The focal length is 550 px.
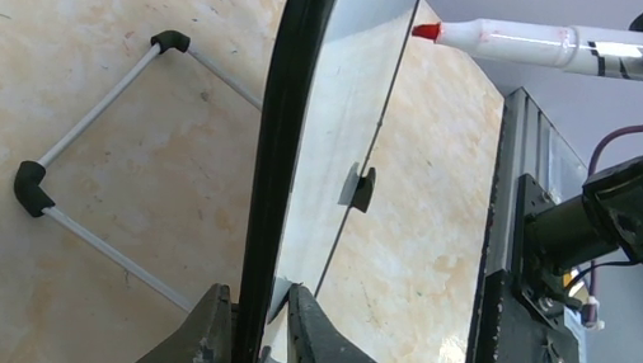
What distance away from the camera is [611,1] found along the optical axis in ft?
2.40

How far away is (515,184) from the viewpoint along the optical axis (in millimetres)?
627

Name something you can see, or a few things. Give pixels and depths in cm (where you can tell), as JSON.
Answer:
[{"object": "red-tipped marker", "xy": [538, 45], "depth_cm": 12.7}, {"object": "wire stand", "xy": [32, 188]}]

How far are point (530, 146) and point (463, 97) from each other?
0.13 m

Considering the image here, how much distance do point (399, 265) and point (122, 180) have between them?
217 millimetres

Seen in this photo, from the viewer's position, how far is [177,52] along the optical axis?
0.34 metres

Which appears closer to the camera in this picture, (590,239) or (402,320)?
(402,320)

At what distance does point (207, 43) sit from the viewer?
14.50 inches

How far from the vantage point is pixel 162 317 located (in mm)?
245

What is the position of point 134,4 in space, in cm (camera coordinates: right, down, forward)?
(-11.6, -10.9, 33.5)

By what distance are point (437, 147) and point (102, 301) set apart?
0.39 m

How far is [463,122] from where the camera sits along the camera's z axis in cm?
62.2

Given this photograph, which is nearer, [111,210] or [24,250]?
[24,250]

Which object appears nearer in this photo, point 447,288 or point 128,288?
point 128,288

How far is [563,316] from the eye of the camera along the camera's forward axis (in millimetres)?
542

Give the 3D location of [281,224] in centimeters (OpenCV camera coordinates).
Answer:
(-0.7, 0.7, 8.7)

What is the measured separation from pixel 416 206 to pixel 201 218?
0.22 m

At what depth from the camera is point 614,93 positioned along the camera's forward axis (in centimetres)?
79.4
